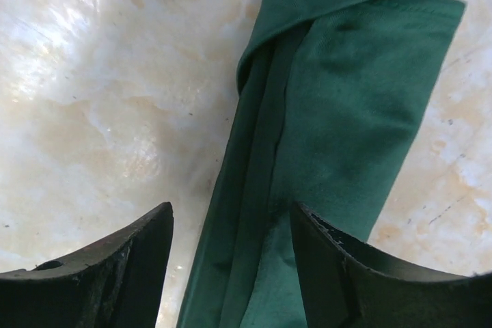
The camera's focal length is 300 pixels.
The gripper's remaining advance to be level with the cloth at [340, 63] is 4.6 cm.
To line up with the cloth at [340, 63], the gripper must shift right.
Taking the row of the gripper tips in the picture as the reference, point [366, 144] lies above it.
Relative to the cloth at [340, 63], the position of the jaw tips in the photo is lower.
